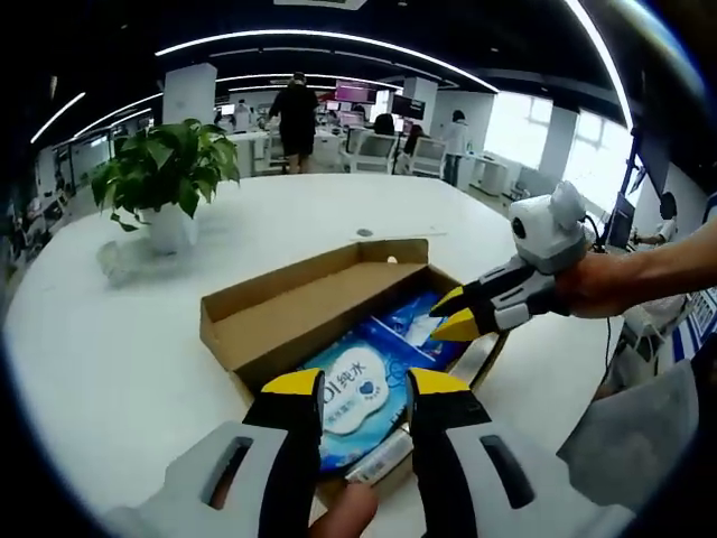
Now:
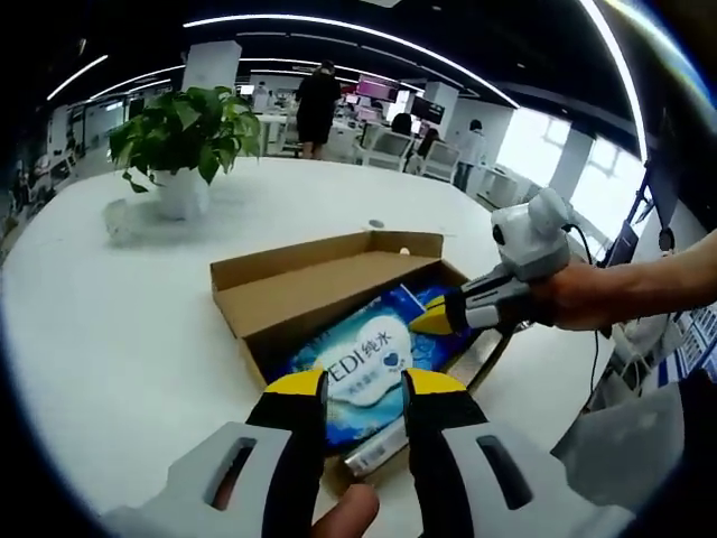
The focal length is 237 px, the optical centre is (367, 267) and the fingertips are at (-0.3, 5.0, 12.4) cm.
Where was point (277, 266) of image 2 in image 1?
[266, 291]
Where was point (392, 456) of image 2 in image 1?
[391, 471]
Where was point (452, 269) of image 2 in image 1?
[440, 274]
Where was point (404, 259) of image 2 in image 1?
[393, 268]
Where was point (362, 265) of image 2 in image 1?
[351, 279]
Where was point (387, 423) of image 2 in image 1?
[371, 448]
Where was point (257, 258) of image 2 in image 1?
[246, 286]
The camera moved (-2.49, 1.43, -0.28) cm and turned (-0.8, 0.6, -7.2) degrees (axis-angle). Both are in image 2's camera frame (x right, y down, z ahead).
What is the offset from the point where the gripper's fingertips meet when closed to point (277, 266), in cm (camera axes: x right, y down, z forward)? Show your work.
In image 1: (266, 291)
Lens distortion: too large to triangulate
Depth ≈ 33.1 cm
Right of the camera ≈ -13.2 cm
Down from the camera ≈ -0.1 cm
Offset = (right, down, depth) − fingertips = (-13.2, -0.1, 33.1) − (-0.3, 5.0, 12.4) = (-12.9, -5.1, 20.7) cm
If I closed now, would that point be between the fingertips? no
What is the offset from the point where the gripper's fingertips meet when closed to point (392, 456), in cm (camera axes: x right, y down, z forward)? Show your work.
In image 1: (391, 471)
Lens distortion: too large to triangulate
Depth ≈ 16.9 cm
Right of the camera ≈ 2.4 cm
Down from the camera ≈ 17.8 cm
Offset = (right, down, depth) − fingertips = (2.4, 17.8, 16.9) − (-0.3, 5.0, 12.4) = (2.7, 12.8, 4.5) cm
If I closed now, would that point be between the fingertips? no
